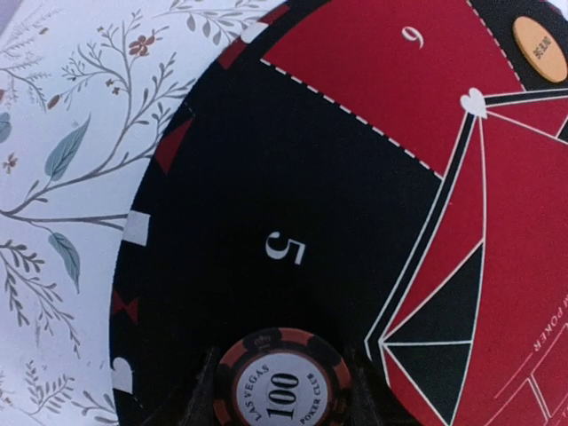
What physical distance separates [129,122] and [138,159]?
0.059 feet

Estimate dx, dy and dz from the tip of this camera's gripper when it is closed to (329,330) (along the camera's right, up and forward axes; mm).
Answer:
(17, 10, 5)

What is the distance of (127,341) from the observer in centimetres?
9.5

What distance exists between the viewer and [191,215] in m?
0.103

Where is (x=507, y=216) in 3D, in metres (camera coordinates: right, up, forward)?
(0.099, -0.003, 0.107)

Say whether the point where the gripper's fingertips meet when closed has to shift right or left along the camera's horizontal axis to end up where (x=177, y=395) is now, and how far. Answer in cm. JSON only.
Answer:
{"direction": "left", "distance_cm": 2.6}

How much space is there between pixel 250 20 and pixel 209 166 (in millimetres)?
72

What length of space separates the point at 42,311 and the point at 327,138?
0.139 metres

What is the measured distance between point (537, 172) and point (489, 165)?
3.5 centimetres

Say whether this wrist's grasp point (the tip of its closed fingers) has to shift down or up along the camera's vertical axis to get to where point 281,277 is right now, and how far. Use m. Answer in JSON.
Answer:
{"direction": "up", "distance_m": 0.029}

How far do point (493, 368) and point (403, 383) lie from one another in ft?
0.151

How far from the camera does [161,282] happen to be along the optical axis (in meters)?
0.099

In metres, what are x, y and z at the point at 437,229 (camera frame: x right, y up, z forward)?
(0.060, -0.008, 0.105)

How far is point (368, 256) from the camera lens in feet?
0.338

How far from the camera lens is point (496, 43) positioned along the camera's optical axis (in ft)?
0.404

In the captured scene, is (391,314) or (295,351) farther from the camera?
(391,314)

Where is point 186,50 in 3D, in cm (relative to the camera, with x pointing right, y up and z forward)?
(-4.1, 7.0, 11.6)

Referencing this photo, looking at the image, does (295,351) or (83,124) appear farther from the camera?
(83,124)

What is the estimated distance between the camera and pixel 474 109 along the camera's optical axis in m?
0.115

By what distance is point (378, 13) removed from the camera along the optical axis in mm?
121

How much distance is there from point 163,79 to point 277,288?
3.77 inches

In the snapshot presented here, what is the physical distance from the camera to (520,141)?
4.47 inches

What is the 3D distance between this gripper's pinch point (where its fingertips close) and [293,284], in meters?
0.027

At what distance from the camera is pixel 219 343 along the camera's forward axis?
96 millimetres

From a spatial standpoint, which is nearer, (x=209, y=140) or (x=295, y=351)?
(x=295, y=351)
